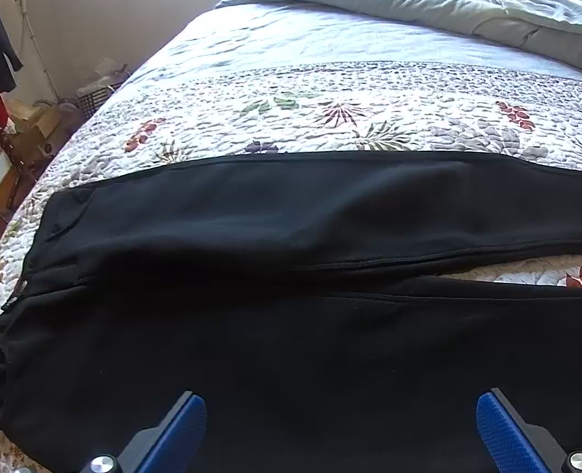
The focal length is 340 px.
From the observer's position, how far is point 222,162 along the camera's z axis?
0.384 meters

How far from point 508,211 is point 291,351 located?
24.2cm

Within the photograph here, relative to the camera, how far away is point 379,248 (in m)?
0.263

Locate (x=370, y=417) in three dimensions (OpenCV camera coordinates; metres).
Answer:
(0.049, 0.115, 0.188)

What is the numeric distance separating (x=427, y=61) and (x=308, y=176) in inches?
18.65

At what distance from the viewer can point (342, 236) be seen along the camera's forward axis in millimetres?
270

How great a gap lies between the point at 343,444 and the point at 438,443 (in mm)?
62

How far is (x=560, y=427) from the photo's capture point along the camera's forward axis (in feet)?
0.488

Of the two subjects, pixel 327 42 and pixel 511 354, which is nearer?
pixel 511 354

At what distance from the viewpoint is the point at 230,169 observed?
36.9 cm

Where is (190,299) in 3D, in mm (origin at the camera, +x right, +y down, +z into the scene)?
(-82, 47, 258)

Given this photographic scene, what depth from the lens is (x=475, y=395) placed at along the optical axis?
182 millimetres

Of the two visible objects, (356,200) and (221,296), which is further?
(356,200)

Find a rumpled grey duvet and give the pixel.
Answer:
(560,27)

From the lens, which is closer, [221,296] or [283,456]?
[283,456]

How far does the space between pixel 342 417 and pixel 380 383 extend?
0.114 ft

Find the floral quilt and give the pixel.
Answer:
(342, 105)

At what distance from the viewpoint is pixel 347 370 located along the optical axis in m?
0.210

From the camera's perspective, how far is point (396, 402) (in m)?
0.191
